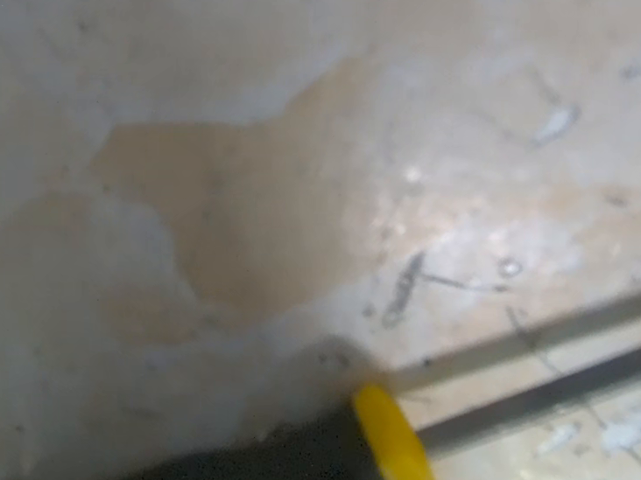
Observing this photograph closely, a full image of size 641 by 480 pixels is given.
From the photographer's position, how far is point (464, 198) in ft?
0.240

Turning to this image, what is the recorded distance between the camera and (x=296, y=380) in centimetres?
8.3

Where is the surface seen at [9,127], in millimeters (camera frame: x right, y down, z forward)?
(-34, -11, 58)

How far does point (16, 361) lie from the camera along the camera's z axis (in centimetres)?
7.4

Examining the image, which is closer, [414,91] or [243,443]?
[414,91]

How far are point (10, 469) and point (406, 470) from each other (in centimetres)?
5.7

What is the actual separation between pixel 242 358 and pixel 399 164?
0.104ft

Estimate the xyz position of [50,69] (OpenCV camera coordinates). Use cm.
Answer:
(-2.8, -1.7, 5.6)

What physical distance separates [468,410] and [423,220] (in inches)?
1.21

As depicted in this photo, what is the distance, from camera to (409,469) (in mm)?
82

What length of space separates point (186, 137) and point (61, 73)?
1.5cm

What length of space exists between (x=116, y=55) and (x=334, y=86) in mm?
23

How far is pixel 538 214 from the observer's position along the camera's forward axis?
0.076m

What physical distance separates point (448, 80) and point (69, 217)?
1.74 inches

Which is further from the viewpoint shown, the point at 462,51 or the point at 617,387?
the point at 617,387

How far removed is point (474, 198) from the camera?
2.89 inches

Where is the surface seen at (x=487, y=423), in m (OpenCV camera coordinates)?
(0.022, 0.024, 0.093)

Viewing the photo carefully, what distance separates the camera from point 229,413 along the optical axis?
0.277 ft

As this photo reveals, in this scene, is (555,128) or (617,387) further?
(617,387)

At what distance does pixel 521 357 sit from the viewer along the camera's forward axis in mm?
87

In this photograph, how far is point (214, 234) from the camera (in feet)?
0.228
